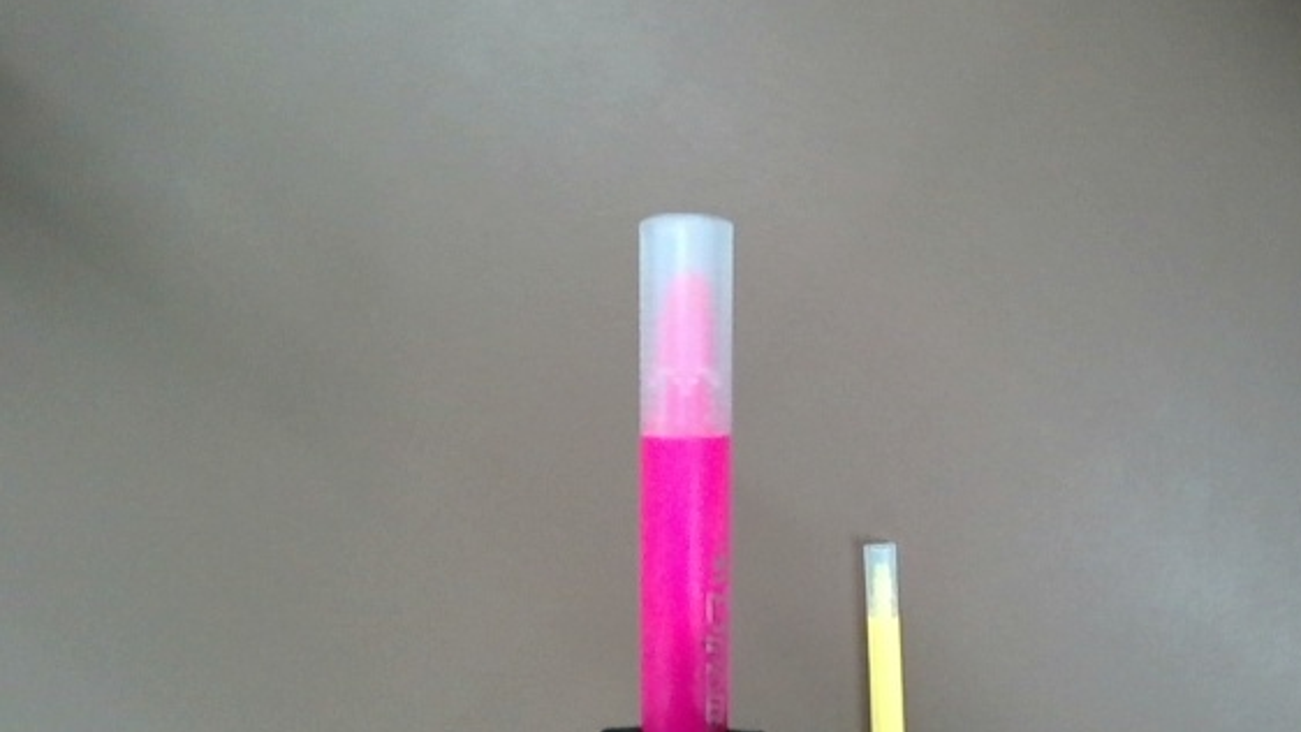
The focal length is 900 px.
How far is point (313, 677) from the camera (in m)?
0.442
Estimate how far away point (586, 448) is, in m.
0.428
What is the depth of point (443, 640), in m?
0.440
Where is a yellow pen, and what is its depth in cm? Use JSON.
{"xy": [883, 584], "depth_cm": 43.1}
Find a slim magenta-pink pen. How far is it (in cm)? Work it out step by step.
Pixel: (681, 249)
Edges: (640, 604), (728, 604)
Span in the image = 728 − 640 = 88 px
Real span ≈ 1.4 cm
Distance = focal length × real span / span in the image = 900 × 1.4 / 88 = 14.3 cm
